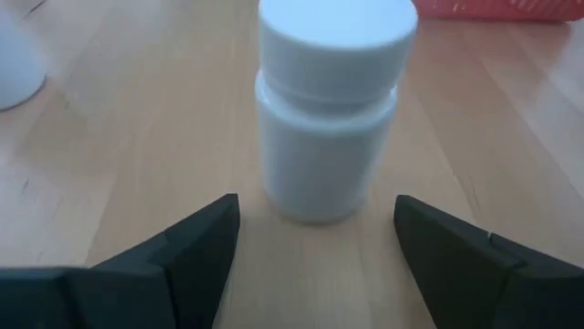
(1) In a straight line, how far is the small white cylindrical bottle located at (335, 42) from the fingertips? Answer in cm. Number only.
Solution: 6.6
